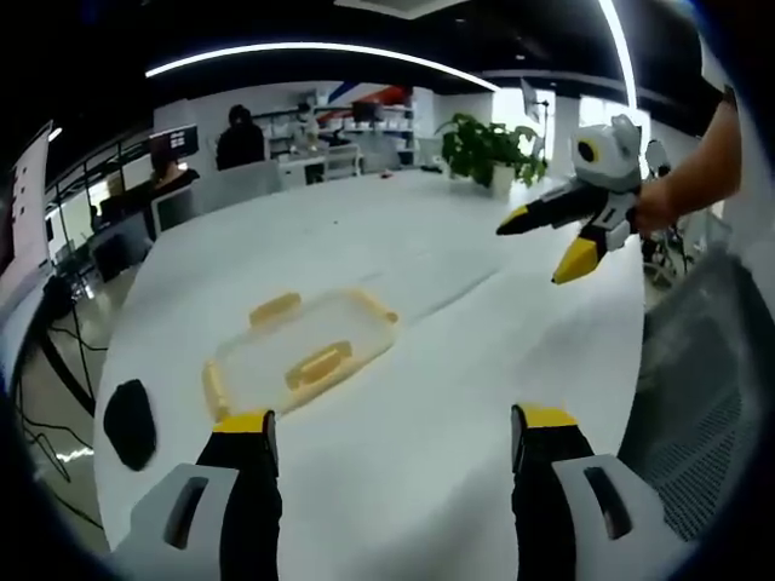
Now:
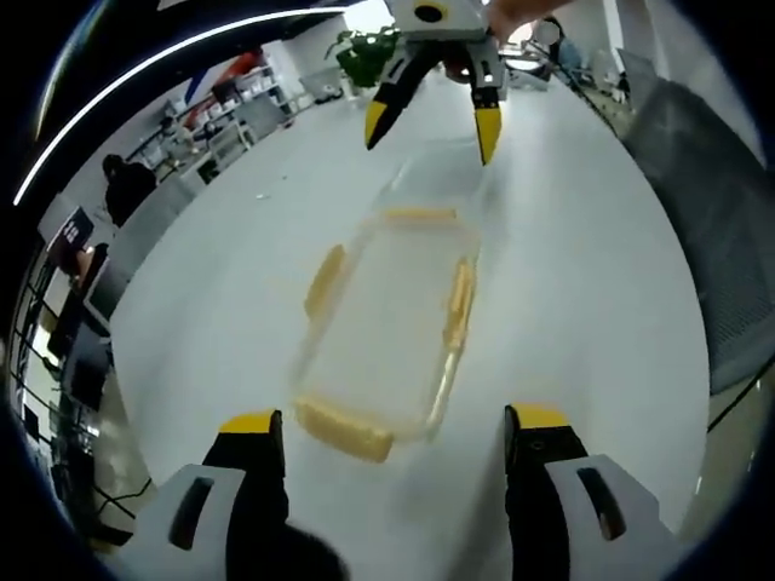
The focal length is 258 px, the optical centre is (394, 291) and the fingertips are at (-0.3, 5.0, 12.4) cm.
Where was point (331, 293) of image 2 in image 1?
[274, 321]
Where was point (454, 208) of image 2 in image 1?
[399, 313]
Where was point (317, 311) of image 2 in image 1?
[258, 325]
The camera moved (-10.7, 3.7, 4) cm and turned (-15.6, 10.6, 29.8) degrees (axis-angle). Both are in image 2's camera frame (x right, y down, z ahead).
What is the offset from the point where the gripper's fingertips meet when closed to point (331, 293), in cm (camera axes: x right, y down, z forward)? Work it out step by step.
Same point in image 1: (274, 321)
Lens distortion: too large to triangulate
Estimated depth ~ 19.7 cm
Right of the camera = (x - centre x) * depth / focal length = (331 - 394) * 19.7 / 258 = -4.8 cm
Down from the camera = (y - centre y) * depth / focal length = (293 - 291) * 19.7 / 258 = 0.2 cm
From the fingertips = (right, down, depth) - fingertips = (-4.8, 0.2, 19.7) - (-0.3, 5.0, 12.4) = (-4.5, -4.8, 7.3) cm
Between the fingers? no
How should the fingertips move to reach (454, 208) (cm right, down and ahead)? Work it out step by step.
Same point in image 1: (399, 313)
Lens distortion: small
With the camera's turn undone = (399, 313) rotated by (15.6, -10.6, -29.8) degrees = (345, 252)
Parallax in x = 345 - 454 = -109 px
Pixels from centre = 345 - 394 = -49 px
Depth = (focal length * move right - pixels from centre * move ahead) / parallax = (258 * (-10.7) - (-49) * 4) / (-109) = (-2760.6 - (-196)) / (-109) = -2564.6 / (-109) = 23.5 cm
Right of the camera ~ 5.8 cm
Down from the camera ~ -8.0 cm
From the fingertips = (right, down, depth) - fingertips = (5.8, -8.0, 23.5) - (-0.3, 5.0, 12.4) = (6.1, -13.0, 11.1) cm
Between the fingers? no
